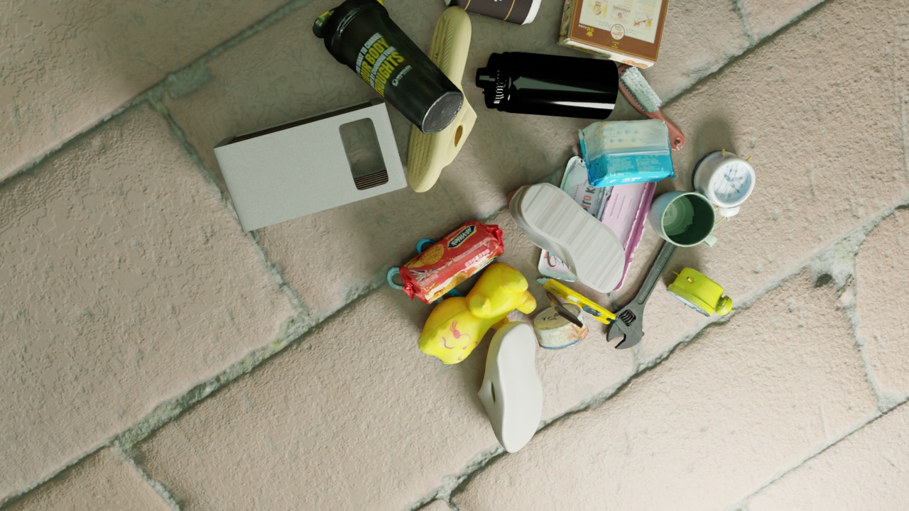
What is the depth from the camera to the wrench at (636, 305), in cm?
110.9
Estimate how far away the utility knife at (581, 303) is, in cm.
109.0
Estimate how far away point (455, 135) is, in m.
0.881
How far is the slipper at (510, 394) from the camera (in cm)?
108.5
